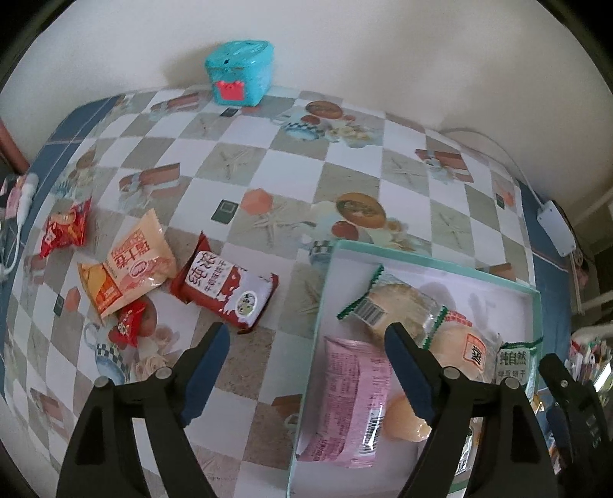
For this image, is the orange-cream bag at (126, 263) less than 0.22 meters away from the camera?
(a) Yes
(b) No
(a) Yes
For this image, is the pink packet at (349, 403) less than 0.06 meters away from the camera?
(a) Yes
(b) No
(b) No
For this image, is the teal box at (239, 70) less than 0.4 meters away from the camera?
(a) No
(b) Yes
(b) Yes
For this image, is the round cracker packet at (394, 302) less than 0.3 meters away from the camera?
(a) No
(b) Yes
(b) Yes
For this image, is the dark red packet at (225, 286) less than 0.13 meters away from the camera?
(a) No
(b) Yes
(a) No
